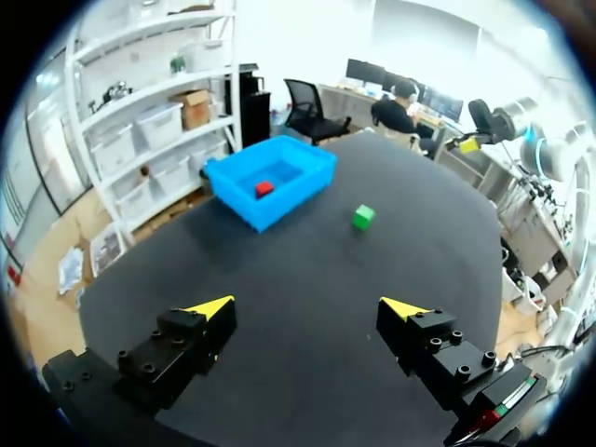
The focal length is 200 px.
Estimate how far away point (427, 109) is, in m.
2.058
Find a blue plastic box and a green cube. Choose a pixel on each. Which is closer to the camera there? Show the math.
Blue plastic box: pixel (274, 158), depth ~ 48.0 cm
Green cube: pixel (365, 214), depth ~ 35.7 cm
Comparison: 35.7 < 48.0
Closer: green cube
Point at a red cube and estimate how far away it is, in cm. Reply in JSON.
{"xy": [264, 188], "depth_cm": 37.4}
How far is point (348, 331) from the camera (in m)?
0.236
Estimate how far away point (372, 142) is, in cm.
70.6
